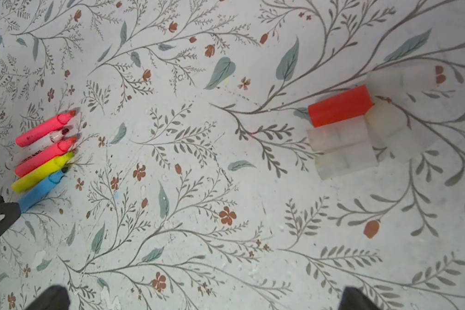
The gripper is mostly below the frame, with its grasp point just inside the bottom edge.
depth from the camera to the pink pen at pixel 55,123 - 38 cm
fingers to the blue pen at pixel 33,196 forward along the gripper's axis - 24 cm
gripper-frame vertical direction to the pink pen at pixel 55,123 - down
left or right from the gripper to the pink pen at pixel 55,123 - left
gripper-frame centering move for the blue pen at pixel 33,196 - 21 cm left, 15 cm down
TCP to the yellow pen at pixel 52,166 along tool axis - 25 cm
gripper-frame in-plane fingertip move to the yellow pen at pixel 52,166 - 18 cm left, 12 cm down
